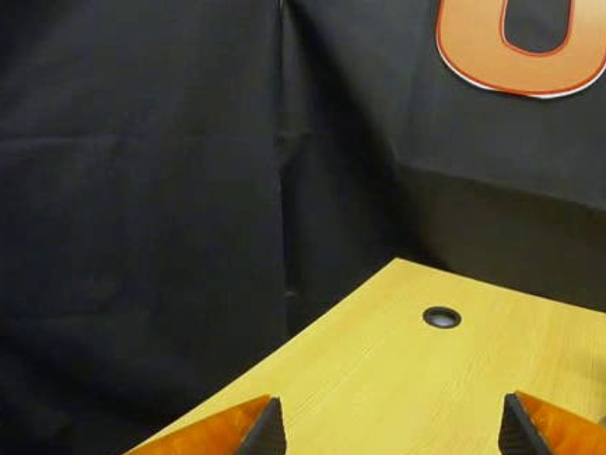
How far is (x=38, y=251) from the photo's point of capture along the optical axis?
66.3 centimetres

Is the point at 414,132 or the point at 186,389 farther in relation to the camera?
the point at 186,389

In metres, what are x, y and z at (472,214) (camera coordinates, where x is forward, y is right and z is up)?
(0.681, 0.271, 0.023)

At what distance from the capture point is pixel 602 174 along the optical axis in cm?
53.8

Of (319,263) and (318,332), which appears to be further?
(319,263)

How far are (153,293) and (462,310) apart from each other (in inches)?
21.21

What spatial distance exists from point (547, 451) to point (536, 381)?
45.0 centimetres

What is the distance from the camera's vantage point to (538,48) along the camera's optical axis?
0.544 meters

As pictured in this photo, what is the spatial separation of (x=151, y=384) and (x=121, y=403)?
0.091m

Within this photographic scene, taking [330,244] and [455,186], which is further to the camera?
[330,244]

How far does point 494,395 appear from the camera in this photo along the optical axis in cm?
44.1

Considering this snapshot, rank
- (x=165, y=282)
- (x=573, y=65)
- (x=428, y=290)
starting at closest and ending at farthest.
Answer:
(x=573, y=65) → (x=428, y=290) → (x=165, y=282)

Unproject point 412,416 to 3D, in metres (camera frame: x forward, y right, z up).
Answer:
(0.415, 0.103, -0.223)

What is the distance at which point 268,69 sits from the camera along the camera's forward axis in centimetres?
74.8

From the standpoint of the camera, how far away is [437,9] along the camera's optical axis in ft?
2.024

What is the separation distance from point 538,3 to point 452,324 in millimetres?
561

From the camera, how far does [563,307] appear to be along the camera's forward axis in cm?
62.4

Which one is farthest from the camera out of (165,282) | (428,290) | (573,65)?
(165,282)

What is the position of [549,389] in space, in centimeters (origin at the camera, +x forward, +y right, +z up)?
(44.3, 28.3, -22.6)

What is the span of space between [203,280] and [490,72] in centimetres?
64.5

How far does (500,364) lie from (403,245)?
33.7 centimetres

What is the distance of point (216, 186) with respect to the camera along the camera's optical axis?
778 mm

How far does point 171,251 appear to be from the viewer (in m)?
0.778
